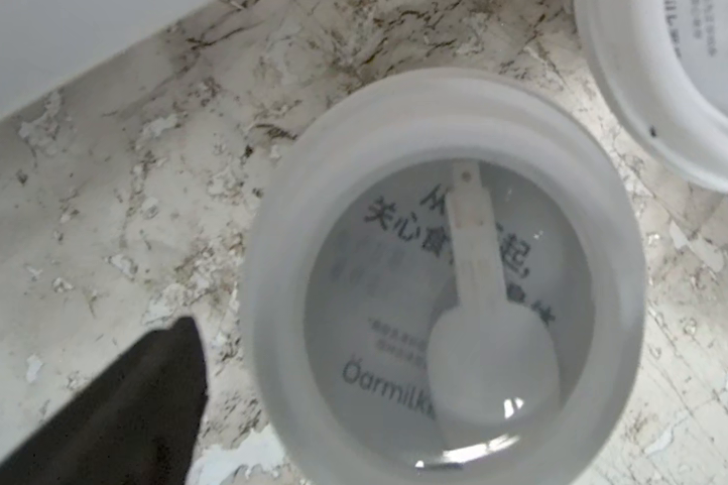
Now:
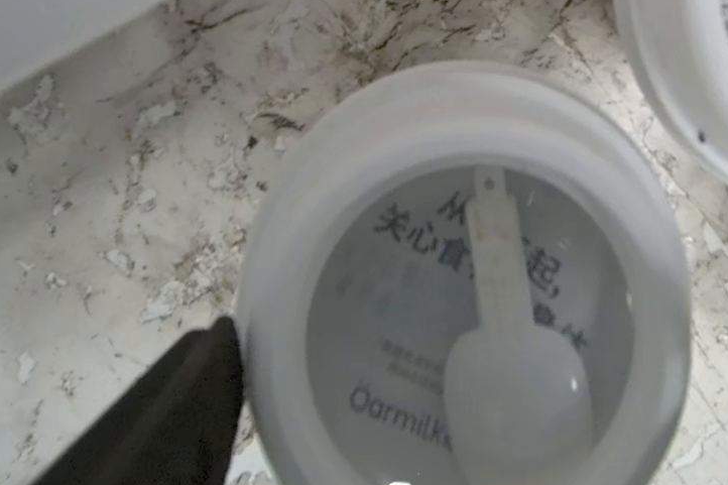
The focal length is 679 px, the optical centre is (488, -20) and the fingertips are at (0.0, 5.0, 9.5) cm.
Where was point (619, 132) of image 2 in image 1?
[588, 135]
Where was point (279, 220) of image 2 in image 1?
[274, 217]
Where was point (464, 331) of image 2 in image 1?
[445, 309]
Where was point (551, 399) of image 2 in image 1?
[522, 368]
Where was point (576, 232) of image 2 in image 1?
[543, 218]
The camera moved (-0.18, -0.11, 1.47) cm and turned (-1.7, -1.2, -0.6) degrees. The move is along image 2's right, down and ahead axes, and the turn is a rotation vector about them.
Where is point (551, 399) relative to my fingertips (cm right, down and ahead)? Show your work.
Same point in image 1: (522, 368)
Lens distortion: small
Without the rotation = (522, 368) rotated by (1.7, 1.2, 0.6) degrees = (532, 343)
Disparity in y = 343 − 399 = -56 px
Pixels from centre = 343 − (-20) = 363 px
Depth = (focal length × move down − pixels from centre × move ahead) ÷ disparity = (679 × (-0.11) − 363 × 1.47) ÷ (-56) = (-74.69 − 533.61) ÷ (-56) = -608.3 ÷ (-56) = 10.9 cm
Right of the camera ≈ 1.0 cm
Down from the camera ≈ 6.3 cm
Offset = (right, down, depth) − fingertips = (1.0, 6.3, 10.9) − (0.0, 5.0, 9.5) = (1.0, 1.3, 1.4) cm
Is that point where the fingertips would close? maybe
